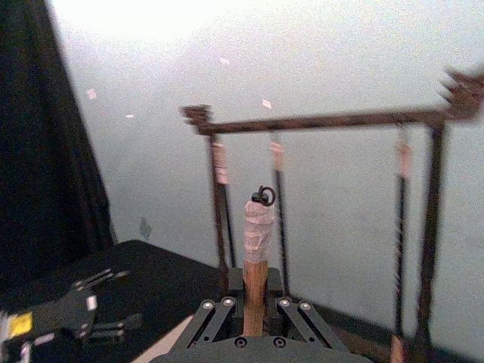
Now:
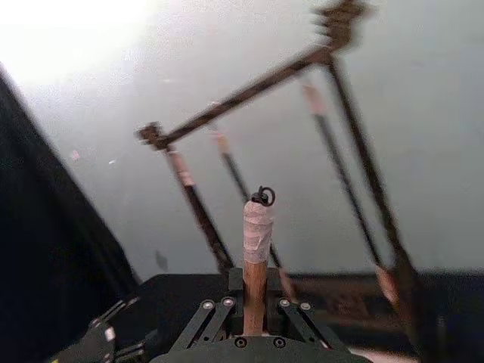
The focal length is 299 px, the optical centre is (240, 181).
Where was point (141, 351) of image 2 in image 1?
[121, 332]
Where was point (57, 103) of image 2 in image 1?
[92, 37]
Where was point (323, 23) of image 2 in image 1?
[449, 87]
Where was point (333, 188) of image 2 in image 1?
[354, 229]
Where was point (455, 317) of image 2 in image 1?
out of view
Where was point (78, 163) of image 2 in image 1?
[91, 103]
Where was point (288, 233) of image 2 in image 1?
[289, 252]
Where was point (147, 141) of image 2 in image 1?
[190, 120]
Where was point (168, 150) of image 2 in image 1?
[212, 139]
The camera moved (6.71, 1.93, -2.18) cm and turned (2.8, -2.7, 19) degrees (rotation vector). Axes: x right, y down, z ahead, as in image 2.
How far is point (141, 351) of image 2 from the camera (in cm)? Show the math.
Same point in image 1: (121, 332)
Lens distortion: small
With the camera's turn undone = (121, 332) rotated by (-2.8, 2.7, -19) degrees = (192, 377)
Shift in x = 192 - 141 = 51 px
Pixels from centre = 192 - 240 = -48 px
Depth = (focal length * move right - pixels from centre * move ahead) / shift = (299 * 6.71 - (-48) * (-2.18)) / 51 = (2006.29 - 104.64) / 51 = 1901.65 / 51 = 37.3 cm
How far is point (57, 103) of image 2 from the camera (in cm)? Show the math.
Same point in image 1: (92, 37)
Lens distortion: small
With the camera's turn undone = (92, 37) rotated by (-2.8, 2.7, -19) degrees = (77, 108)
Shift in x = 77 - 57 = 20 px
Pixels from centre = 77 - 240 = -163 px
Depth = (focal length * move right - pixels from centre * move ahead) / shift = (299 * 6.71 - (-163) * (-2.18)) / 20 = (2006.29 - 355.34) / 20 = 1650.95 / 20 = 82.5 cm
